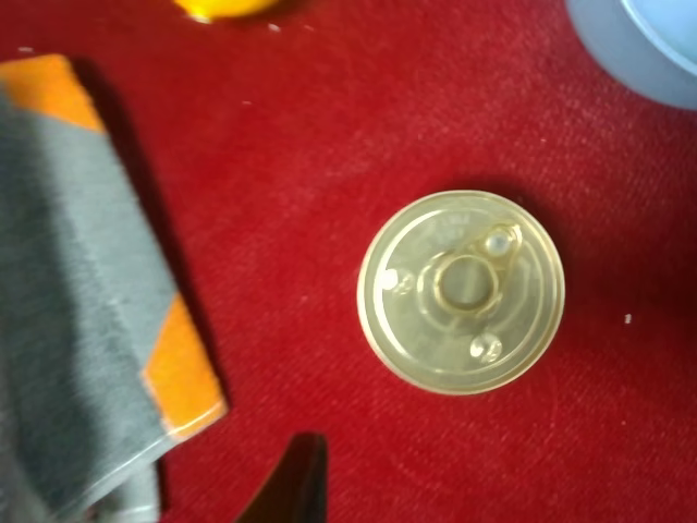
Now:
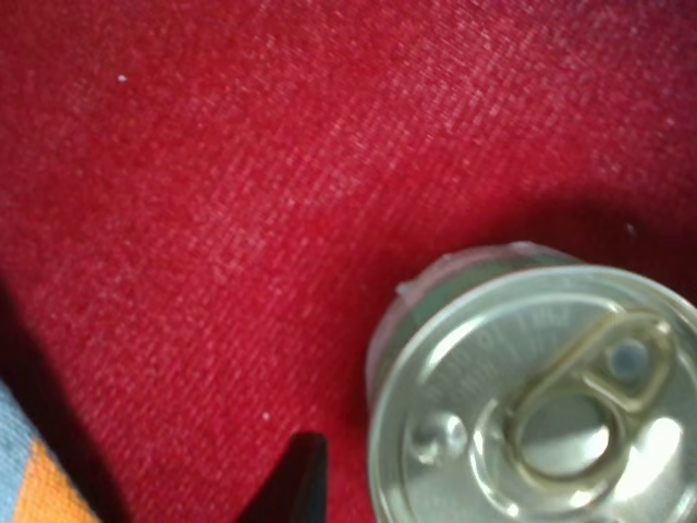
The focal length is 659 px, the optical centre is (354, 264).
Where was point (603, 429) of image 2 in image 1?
[486, 283]
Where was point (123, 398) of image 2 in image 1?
[224, 281]
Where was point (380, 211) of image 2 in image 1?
[379, 183]
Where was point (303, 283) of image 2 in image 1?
[332, 221]
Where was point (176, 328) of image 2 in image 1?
[259, 242]
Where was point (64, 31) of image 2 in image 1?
[215, 73]
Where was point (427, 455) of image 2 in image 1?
[393, 288]
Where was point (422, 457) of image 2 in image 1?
[390, 288]
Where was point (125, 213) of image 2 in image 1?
[236, 174]
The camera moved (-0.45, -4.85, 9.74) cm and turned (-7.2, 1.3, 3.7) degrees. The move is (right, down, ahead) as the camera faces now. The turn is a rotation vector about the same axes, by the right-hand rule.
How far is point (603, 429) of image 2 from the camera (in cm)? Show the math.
Same point in image 1: (486, 283)
Lens distortion: small
With the camera's turn undone = (486, 283) rotated by (7.2, -1.3, -3.7) degrees = (469, 192)
Disparity in y = 192 − 429 = -237 px
Pixels from centre = 192 − 264 = -72 px
Depth = (focal length × move down − pixels from centre × move ahead) / disparity = (659 × (-4.85) − (-72) × 9.74) / (-237) = (-3196.15 − (-701.28)) / (-237) = -2494.87 / (-237) = 10.5 cm
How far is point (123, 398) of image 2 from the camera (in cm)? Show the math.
Same point in image 1: (224, 281)
Lens distortion: small
With the camera's turn undone = (224, 281) rotated by (7.2, -1.3, -3.7) degrees = (207, 207)
Disparity in y = 207 − 398 = -191 px
Pixels from centre = 207 − 264 = -57 px
Depth = (focal length × move down − pixels from centre × move ahead) / disparity = (659 × (-4.85) − (-57) × 9.74) / (-191) = (-3196.15 − (-555.18)) / (-191) = -2640.97 / (-191) = 13.8 cm
